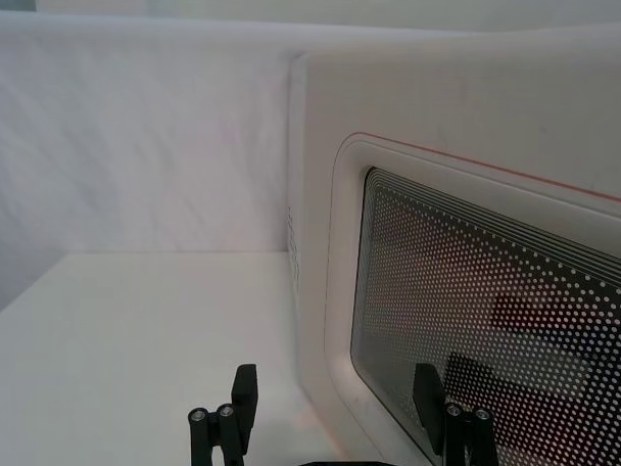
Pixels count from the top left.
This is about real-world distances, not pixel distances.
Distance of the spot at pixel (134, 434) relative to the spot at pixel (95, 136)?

As the crow flies, the spot at pixel (95, 136) to the spot at pixel (134, 434) is 36.7 centimetres.

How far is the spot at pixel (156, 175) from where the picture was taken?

Looking through the camera, the spot at pixel (156, 175) is about 51.9 centimetres away.

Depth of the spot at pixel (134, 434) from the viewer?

Along the camera's viewing axis, the spot at pixel (134, 434) is 27.0 centimetres out.

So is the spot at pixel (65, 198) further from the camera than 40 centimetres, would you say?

Yep.

